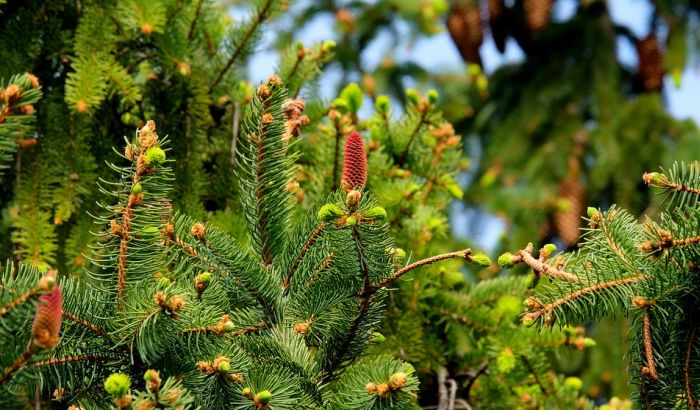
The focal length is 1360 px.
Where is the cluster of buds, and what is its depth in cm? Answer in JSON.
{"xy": [388, 385], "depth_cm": 95.6}
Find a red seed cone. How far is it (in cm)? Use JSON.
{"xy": [48, 319], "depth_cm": 87.1}
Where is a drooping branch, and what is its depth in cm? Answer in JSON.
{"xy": [575, 295], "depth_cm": 102.1}
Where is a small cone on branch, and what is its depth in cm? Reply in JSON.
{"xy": [571, 211], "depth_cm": 266.5}
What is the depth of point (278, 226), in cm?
107.7
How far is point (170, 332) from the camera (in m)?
0.947
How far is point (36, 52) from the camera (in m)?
1.378
